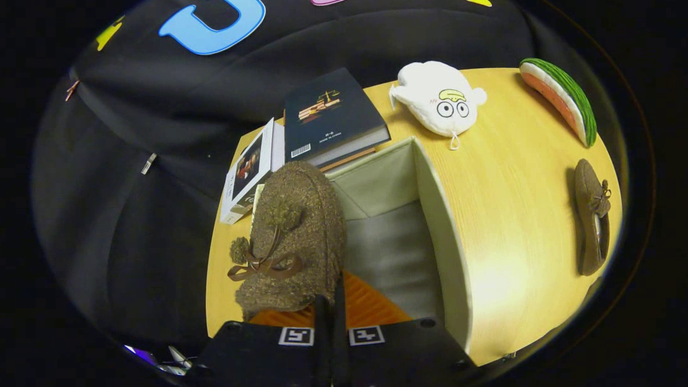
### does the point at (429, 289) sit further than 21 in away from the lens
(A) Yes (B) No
B

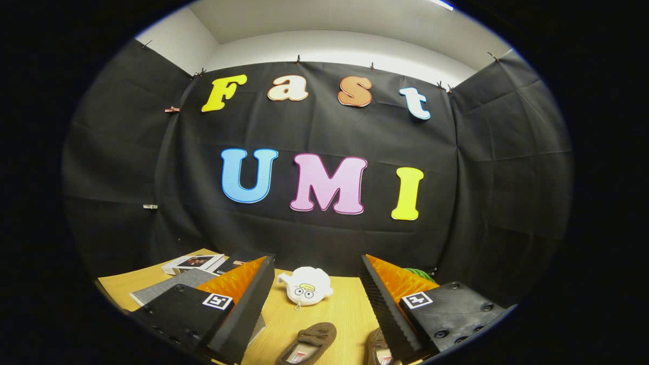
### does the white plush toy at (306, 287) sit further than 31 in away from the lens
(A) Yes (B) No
B

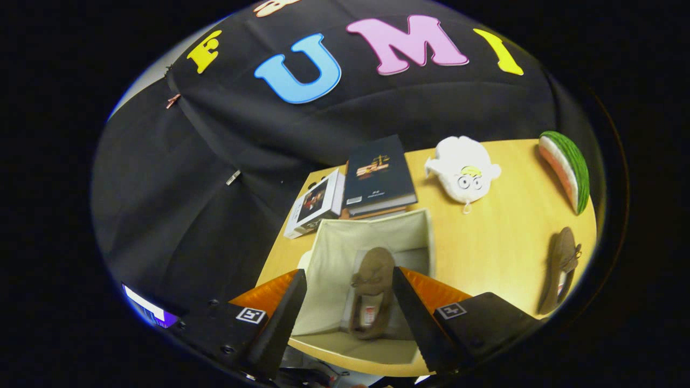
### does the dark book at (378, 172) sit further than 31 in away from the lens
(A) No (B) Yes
A

